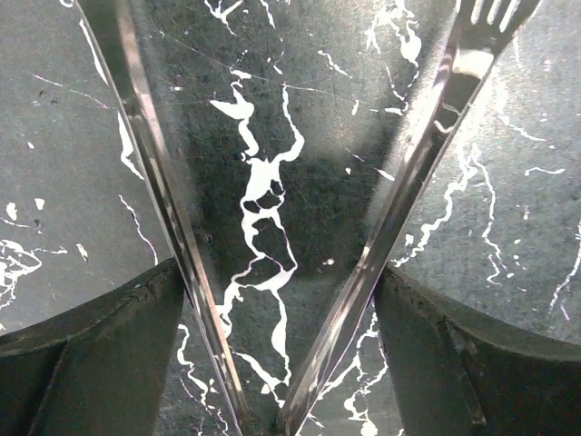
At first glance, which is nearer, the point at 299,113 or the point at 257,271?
the point at 299,113

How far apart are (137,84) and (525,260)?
0.522 ft

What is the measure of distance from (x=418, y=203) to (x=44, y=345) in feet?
0.401

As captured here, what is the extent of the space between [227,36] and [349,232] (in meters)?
0.080

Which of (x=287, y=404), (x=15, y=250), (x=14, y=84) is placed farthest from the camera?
(x=287, y=404)

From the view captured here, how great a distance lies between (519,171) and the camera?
14.0cm

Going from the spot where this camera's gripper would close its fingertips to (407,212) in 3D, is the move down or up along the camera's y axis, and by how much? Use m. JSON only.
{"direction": "up", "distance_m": 0.021}

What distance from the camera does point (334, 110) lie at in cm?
12.8

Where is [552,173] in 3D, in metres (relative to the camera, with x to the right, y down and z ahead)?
(0.093, -0.016, 0.140)

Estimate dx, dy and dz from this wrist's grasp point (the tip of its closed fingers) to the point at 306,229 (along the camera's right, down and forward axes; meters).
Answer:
(0.011, -0.015, 0.001)

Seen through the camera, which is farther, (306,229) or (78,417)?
(306,229)

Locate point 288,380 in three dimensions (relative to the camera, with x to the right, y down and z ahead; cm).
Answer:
(-0.1, 8.0, 19.2)

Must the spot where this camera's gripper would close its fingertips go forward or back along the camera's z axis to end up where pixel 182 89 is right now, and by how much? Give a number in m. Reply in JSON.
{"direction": "back", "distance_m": 0.026}

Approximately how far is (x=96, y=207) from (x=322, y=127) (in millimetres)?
87

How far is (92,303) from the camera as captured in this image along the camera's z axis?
98 mm

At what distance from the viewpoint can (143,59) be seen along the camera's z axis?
0.390 feet

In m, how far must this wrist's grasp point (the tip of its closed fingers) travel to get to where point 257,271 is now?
0.013

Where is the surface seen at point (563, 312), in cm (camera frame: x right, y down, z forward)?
(12.1, 4.2, 17.3)

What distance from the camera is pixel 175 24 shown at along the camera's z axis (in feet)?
0.376

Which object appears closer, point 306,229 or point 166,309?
point 166,309

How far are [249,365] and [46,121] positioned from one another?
0.436 feet

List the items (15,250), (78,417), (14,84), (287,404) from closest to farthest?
(78,417) → (14,84) → (15,250) → (287,404)

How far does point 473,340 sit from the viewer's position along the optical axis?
75 mm

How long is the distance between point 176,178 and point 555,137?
131mm

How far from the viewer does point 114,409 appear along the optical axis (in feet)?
0.290

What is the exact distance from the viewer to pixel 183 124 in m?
0.129

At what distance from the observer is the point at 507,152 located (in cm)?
13.6
